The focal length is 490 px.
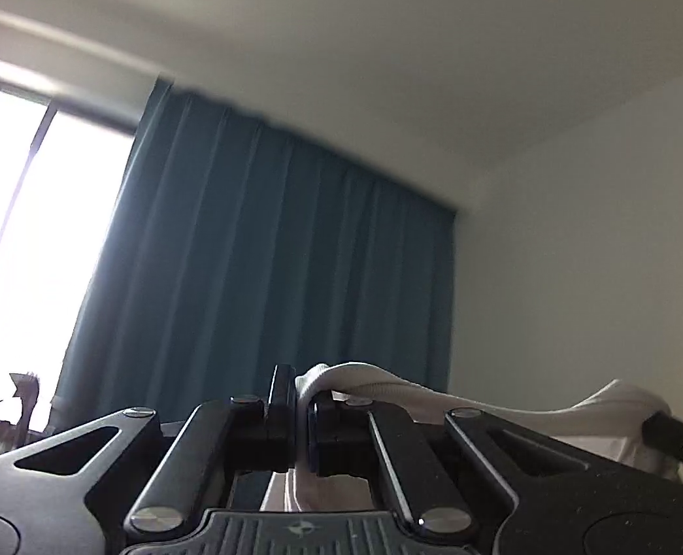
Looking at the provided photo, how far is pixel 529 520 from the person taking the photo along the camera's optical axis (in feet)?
0.20

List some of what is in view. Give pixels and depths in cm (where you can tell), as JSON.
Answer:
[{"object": "white garment", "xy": [373, 380]}, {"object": "teal curtain", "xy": [255, 255], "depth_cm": 191.4}, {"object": "bright window", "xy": [0, 229]}]

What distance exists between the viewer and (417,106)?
6.908 ft

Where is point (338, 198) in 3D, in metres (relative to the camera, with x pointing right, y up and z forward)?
(-0.010, 0.358, 2.213)

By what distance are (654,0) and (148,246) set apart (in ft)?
6.69

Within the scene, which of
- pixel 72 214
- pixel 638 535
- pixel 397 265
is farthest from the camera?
pixel 397 265

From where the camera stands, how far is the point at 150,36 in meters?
1.73

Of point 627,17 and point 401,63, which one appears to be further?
point 401,63

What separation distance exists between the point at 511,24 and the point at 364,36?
57.2 centimetres

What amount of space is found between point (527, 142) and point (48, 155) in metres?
2.15

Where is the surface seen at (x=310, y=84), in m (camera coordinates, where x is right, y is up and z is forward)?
(-0.126, 0.846, 2.038)

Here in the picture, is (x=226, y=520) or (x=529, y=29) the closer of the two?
(x=226, y=520)

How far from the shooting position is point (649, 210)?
1594mm

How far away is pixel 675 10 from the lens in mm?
1245

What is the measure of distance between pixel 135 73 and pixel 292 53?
2.296 feet

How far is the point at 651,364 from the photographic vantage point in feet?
4.75

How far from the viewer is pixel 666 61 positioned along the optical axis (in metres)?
1.48

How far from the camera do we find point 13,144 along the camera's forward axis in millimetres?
1593
